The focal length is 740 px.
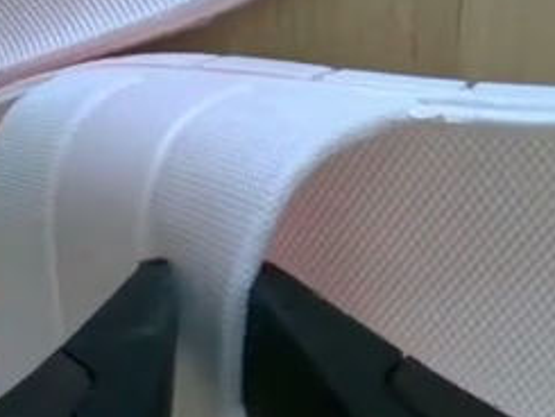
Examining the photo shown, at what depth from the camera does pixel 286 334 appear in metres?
0.084

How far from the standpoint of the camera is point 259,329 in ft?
0.302

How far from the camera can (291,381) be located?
8.1cm

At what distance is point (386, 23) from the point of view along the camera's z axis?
173mm

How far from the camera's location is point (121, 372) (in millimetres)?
70

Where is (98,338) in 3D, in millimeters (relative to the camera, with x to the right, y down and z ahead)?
(-19, 14, 77)

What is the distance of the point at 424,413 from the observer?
0.068 m

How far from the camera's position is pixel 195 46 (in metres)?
0.176

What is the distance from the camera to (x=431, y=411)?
69 mm

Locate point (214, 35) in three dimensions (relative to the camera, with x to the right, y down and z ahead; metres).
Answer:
(-0.016, -0.042, 0.175)

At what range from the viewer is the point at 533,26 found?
0.170m
